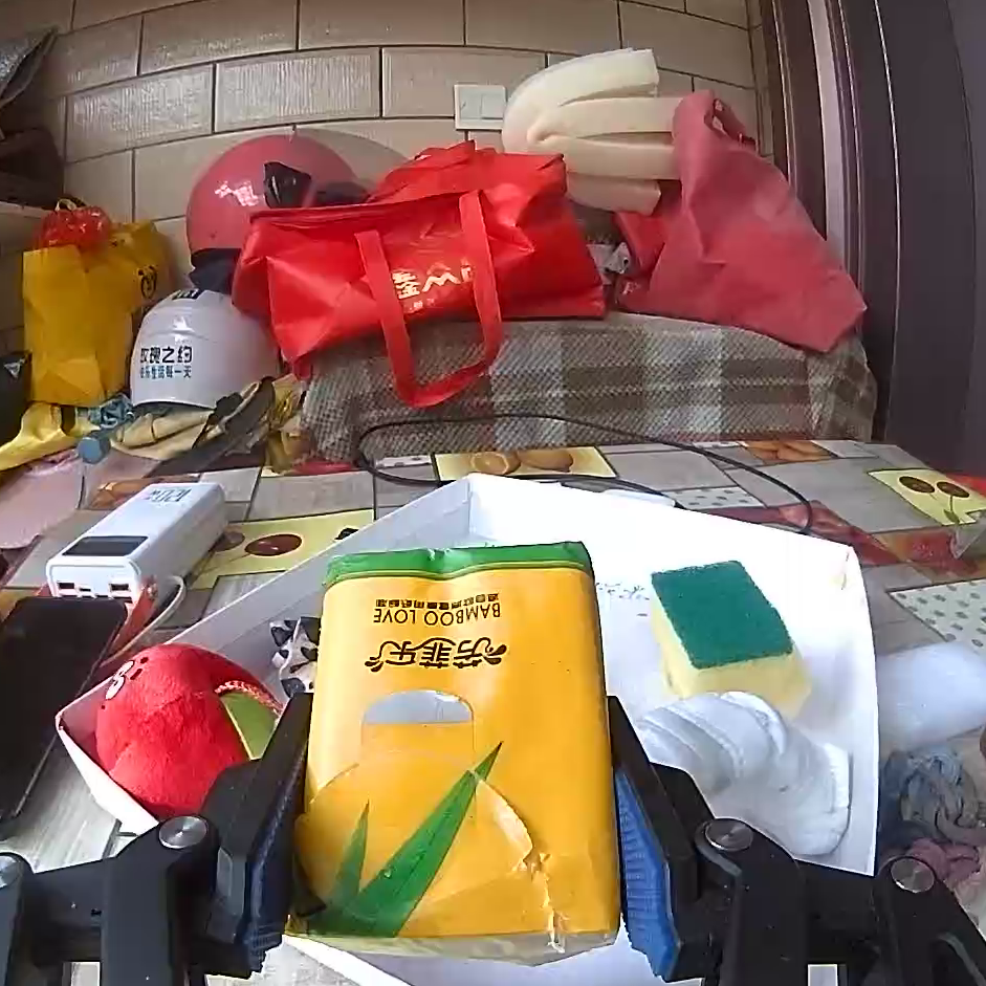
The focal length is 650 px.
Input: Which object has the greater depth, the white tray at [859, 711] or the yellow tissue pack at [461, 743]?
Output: The white tray
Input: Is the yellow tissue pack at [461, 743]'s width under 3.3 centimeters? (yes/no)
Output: No
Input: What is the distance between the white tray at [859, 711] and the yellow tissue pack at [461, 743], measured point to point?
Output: 187 millimeters
